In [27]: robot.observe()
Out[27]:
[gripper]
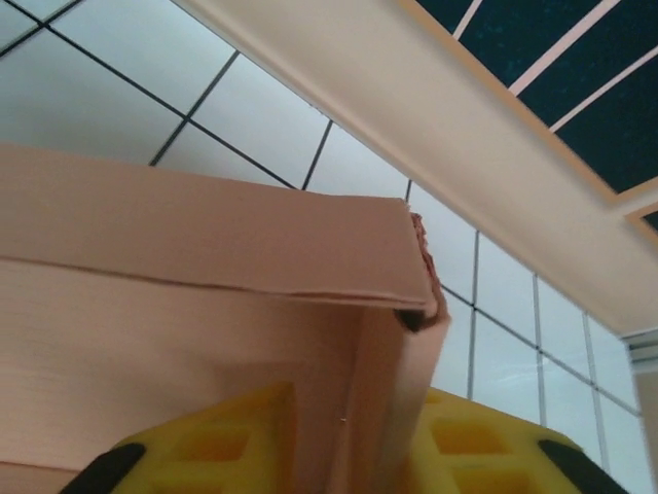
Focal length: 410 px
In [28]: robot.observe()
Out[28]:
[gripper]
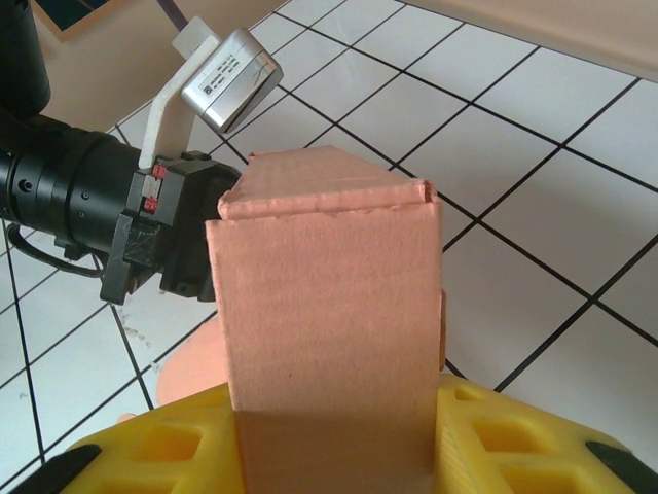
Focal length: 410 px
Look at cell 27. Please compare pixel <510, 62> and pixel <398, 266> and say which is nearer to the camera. Pixel <398, 266>.
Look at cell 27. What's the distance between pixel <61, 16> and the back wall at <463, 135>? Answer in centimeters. Around 33.7 centimeters.
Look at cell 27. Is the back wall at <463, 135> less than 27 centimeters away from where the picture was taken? Nope.
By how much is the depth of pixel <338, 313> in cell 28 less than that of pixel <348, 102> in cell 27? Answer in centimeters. 32.0 centimeters.
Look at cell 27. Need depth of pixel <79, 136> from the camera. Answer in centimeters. Around 24.2 centimeters.
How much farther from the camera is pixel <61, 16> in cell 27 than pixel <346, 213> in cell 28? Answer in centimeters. 20.0 centimeters.
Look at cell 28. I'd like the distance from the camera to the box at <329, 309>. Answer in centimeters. Around 7.1 centimeters.
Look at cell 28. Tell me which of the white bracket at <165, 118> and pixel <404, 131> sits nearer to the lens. The white bracket at <165, 118>.
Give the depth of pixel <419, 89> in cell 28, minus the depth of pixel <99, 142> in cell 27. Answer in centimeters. 18.6 centimeters.
